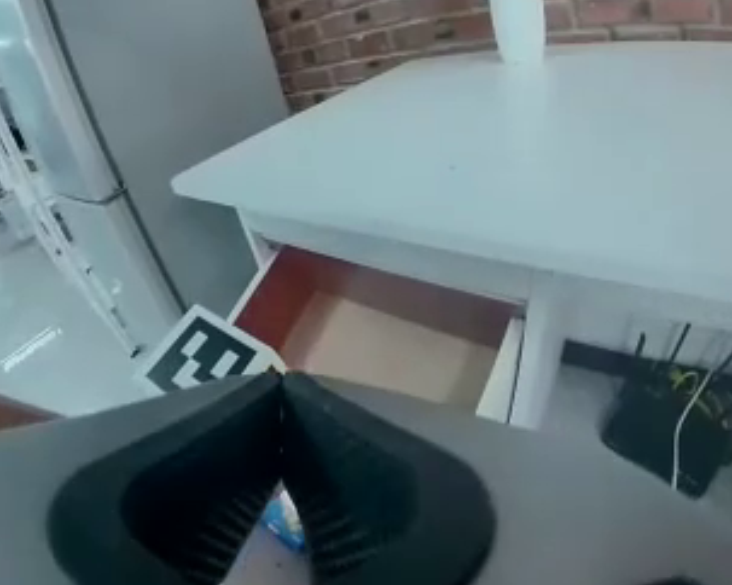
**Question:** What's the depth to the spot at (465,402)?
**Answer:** Approx. 0.407 metres.

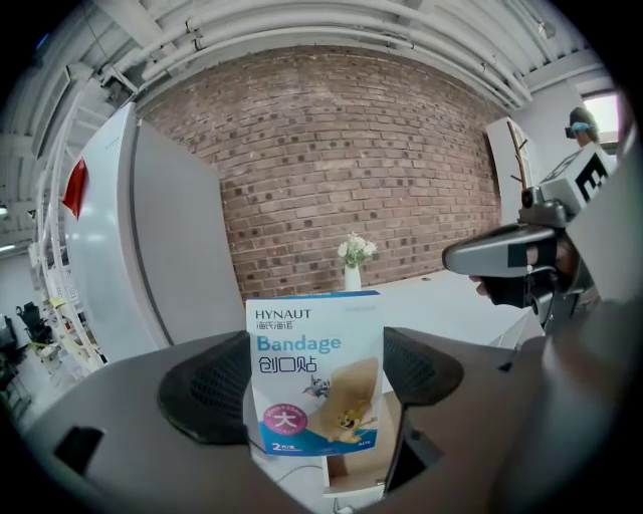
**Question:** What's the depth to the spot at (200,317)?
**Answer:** Approx. 0.422 metres.

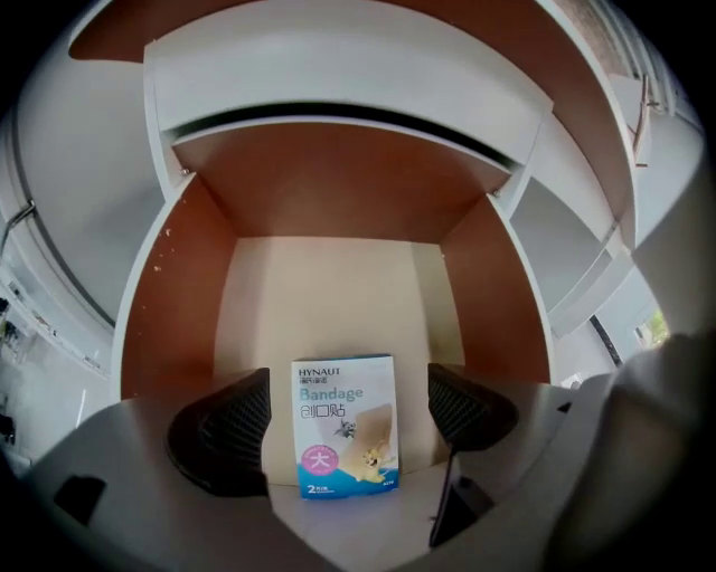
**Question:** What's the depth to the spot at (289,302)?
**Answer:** Approx. 0.183 metres.

